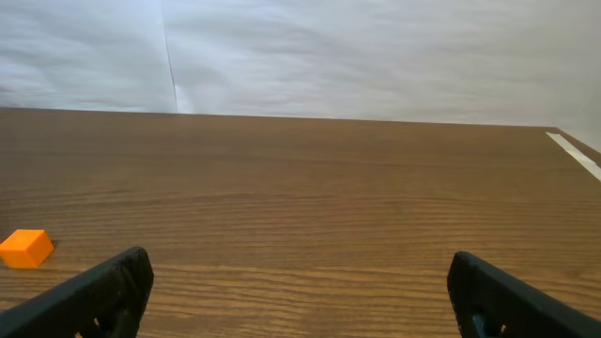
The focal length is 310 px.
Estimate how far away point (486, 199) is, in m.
0.426
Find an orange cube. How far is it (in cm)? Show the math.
Pixel: (25, 248)
Edge pixels: (26, 230), (26, 268)
Apparent size = 268 - 230 = 38 px
Actual size ≈ 3.6 cm
Distance = focal length * actual size / apparent size = 310 * 3.6 / 38 = 29.4 cm
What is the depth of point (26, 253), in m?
0.288
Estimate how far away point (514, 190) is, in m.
0.449
